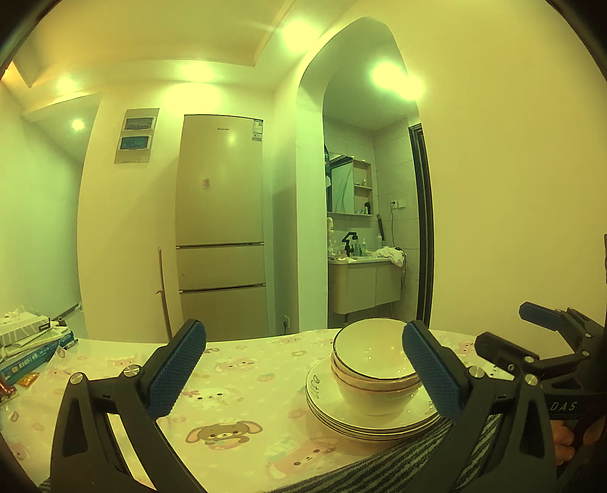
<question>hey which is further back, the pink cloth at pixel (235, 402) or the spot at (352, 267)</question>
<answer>The spot at (352, 267)</answer>
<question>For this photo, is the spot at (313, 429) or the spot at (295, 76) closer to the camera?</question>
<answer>The spot at (313, 429)</answer>
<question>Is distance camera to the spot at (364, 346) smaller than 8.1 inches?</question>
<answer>No</answer>
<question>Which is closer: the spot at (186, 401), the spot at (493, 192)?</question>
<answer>The spot at (186, 401)</answer>
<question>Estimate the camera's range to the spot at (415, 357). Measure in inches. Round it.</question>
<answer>3 inches</answer>
